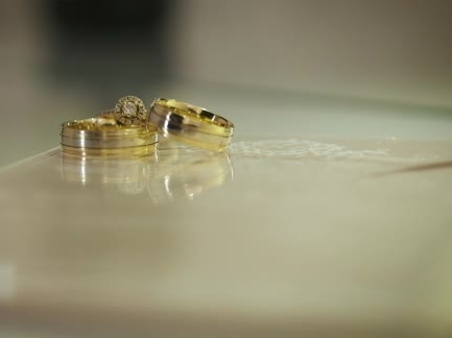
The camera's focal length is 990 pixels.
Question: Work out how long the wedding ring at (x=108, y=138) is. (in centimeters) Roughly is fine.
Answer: My estimate is 2 centimeters.

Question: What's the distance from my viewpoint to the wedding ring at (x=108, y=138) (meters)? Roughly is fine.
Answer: That's 0.21 meters.

